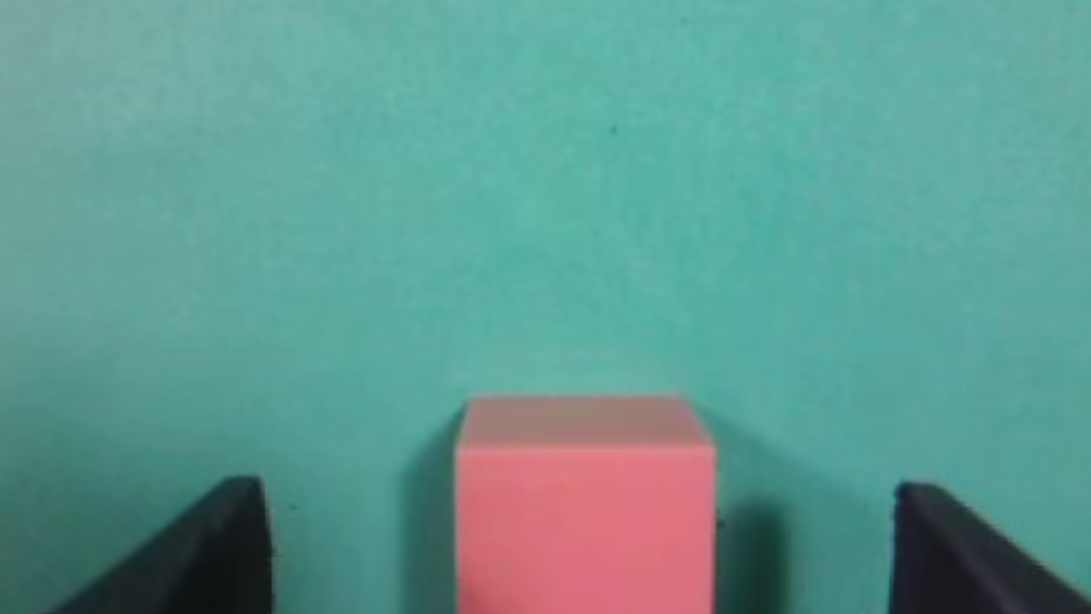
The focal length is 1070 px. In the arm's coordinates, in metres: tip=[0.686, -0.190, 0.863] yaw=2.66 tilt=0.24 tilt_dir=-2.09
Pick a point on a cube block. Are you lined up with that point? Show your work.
Cube block: pixel (581, 542)
Where the gripper would land: (569, 412)
Gap right in the image ≈ 0.001 m
Gap up in the image ≈ -0.015 m
Image right, in the arm's axes = (cos(yaw), sin(yaw)) = (cos(2.66), sin(2.66)) = (-0.886, 0.463)
Image up, in the arm's axes = (-sin(yaw), cos(yaw)) = (-0.463, -0.886)
Move = gap right × image right + gap up × image up = 0.001 × (-0.886, 0.463) + (-0.015) × (-0.463, -0.886) = (0.006, 0.014) m
Target = tip + move = (0.686, -0.190) + (0.006, 0.014) = (0.692, -0.176) m
Length of the move = √(0.006² + 0.014²) = 0.015 m
Lined up (within 0.02 m)? 0.015 < 0.02, so yes
